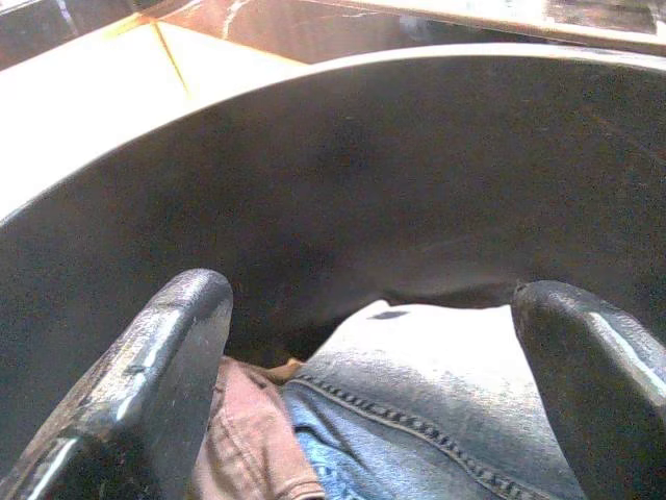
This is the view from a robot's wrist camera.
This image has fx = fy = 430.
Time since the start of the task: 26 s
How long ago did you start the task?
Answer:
26 seconds ago
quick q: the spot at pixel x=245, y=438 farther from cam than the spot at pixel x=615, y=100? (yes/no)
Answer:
Yes
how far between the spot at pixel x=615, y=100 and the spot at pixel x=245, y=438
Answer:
247 mm
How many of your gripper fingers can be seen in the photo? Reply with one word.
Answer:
Two
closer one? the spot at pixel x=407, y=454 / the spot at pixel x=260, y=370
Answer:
The spot at pixel x=407, y=454
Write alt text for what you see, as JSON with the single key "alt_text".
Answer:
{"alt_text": "Two dark gripper fingers above blue denim and a pinkish-brown garment inside a dark, curved container."}
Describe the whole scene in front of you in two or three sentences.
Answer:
I'm looking down into a dark, round-rimmed container with some clothing at the bottom, including blue denim with a stitched seam and a pinkish-brown garment. My dark gripper fingers reach in from either side. Bright light washes out the area beyond the rim at the upper left.
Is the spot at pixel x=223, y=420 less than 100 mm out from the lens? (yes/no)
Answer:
No
